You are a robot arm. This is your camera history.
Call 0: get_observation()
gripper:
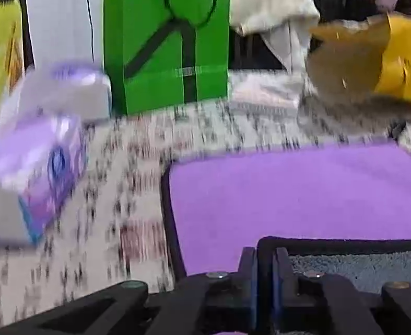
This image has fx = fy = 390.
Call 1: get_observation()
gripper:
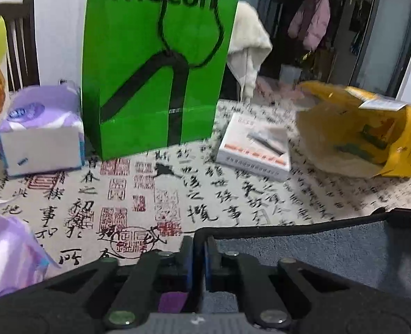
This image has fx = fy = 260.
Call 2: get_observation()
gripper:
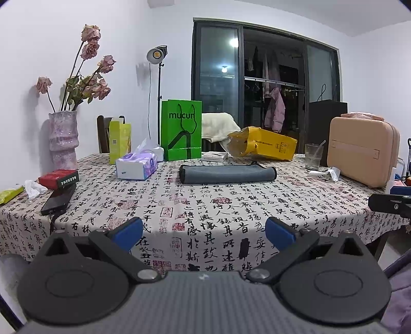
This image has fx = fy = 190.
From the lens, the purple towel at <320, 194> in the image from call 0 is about 347mm away.
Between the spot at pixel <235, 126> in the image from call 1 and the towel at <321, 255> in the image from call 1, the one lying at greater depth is the spot at pixel <235, 126> in the image from call 1.
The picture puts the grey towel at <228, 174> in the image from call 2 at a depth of 557mm.
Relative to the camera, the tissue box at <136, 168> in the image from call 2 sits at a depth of 548mm.
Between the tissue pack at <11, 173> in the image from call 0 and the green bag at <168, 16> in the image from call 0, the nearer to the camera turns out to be the tissue pack.
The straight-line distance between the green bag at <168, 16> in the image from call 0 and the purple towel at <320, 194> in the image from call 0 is 327mm.
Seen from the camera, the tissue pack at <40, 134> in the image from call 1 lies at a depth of 231mm.
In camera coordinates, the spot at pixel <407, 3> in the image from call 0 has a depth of 3280mm.
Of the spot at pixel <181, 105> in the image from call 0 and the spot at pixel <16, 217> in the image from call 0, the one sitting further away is the spot at pixel <181, 105> in the image from call 0.
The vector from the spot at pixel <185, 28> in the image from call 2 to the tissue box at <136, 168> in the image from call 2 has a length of 2329mm.
